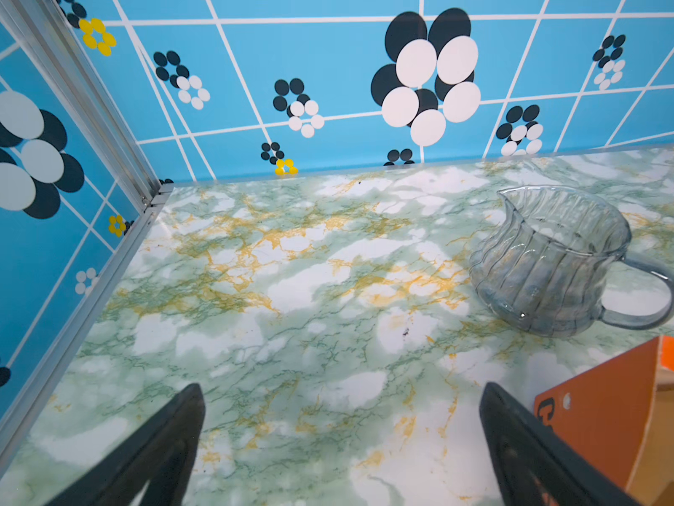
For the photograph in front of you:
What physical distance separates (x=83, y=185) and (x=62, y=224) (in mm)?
60

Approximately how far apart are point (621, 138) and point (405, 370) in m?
0.537

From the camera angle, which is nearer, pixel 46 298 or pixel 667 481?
pixel 667 481

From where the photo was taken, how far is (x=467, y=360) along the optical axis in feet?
0.828

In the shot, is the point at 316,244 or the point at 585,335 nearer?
the point at 585,335

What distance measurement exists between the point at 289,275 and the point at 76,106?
35.8cm

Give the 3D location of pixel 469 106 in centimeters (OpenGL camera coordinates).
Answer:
(20.2, 20.9, -41.6)

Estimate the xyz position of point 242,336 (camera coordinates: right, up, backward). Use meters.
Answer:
(-0.092, -0.075, -0.282)

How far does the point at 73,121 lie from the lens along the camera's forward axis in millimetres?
372

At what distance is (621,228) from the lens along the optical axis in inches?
8.32

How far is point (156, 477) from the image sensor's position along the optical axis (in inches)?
3.21

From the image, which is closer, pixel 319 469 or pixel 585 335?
pixel 319 469

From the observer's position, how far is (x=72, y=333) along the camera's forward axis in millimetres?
330

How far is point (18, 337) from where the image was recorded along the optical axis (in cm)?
31.3

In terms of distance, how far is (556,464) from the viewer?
66 millimetres

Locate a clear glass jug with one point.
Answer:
(552, 262)

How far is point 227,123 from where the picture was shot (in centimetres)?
42.4

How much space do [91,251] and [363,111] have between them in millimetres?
432
